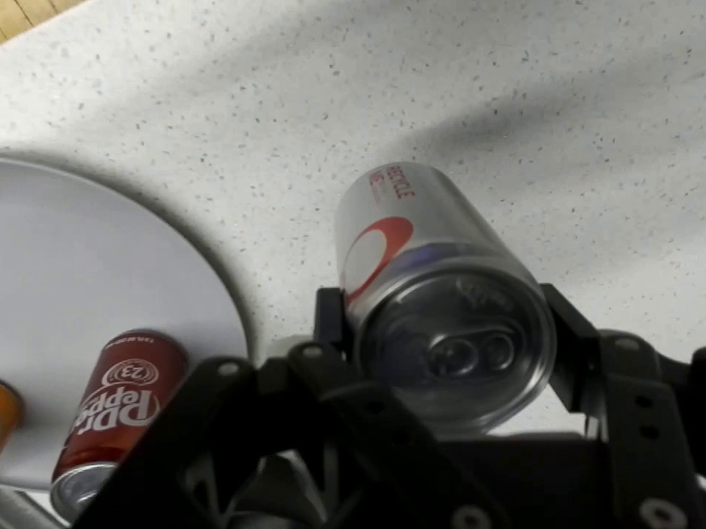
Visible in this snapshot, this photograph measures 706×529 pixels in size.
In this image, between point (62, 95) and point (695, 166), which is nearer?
point (62, 95)

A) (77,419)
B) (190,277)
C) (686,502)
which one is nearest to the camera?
(686,502)

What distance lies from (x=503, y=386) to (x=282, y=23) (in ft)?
0.673

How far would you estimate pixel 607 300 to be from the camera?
0.375 meters

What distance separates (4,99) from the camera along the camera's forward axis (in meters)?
0.268

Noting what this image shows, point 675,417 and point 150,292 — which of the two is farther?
point 150,292

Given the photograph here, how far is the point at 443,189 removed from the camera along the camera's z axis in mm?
191

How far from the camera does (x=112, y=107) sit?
0.276 m

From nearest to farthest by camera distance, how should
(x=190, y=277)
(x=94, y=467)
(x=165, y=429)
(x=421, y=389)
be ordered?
(x=165, y=429), (x=421, y=389), (x=94, y=467), (x=190, y=277)

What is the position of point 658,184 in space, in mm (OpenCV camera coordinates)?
(185, -48, 331)

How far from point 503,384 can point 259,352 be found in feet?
0.801

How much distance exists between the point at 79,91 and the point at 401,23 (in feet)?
0.548

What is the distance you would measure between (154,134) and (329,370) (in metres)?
0.221

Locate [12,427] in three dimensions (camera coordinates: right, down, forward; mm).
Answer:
(-229, 110, 354)

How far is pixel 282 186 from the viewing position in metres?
0.308

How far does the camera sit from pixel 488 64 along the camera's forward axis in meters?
0.283

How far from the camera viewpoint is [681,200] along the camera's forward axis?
13.32 inches

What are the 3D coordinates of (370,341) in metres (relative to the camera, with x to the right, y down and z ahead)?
(0.005, 0.021, 0.146)

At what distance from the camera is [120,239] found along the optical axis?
12.20 inches

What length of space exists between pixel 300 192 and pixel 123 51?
0.116 meters

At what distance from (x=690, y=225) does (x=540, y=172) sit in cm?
11.3

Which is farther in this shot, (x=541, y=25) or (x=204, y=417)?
(x=541, y=25)

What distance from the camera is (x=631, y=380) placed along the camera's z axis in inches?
4.09
